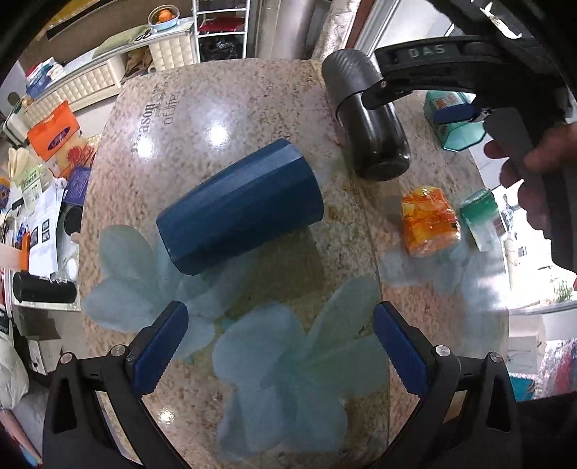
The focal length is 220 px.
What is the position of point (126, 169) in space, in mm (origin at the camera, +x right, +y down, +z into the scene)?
(-182, -81, 199)

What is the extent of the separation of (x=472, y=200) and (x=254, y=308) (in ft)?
1.106

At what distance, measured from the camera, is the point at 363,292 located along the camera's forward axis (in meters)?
0.207

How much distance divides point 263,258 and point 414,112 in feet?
1.214

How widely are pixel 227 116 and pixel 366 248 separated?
0.222 metres

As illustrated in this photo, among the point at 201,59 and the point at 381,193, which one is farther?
the point at 201,59

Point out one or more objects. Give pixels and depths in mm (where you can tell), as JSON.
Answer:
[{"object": "speckled table", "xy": [231, 105], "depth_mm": 239}, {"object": "orange tissue box", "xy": [54, 132]}, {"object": "dark blue faceted cup", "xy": [240, 207], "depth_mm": 143}, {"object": "small green jar", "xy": [481, 218]}]

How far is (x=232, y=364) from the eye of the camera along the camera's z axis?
0.173 meters

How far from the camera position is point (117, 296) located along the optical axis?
169 millimetres

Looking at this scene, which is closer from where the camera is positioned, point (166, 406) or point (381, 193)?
point (166, 406)

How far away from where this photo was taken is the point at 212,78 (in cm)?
24.9

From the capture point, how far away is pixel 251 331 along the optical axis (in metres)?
0.183

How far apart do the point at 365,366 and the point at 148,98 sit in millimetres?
438

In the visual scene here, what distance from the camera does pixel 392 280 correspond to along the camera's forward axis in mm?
215

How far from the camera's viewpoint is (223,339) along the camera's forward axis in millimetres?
178

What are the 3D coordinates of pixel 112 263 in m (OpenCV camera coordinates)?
(-0.175, 0.023, 0.175)

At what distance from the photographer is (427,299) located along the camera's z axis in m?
0.216

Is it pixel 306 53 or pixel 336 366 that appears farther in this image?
pixel 306 53
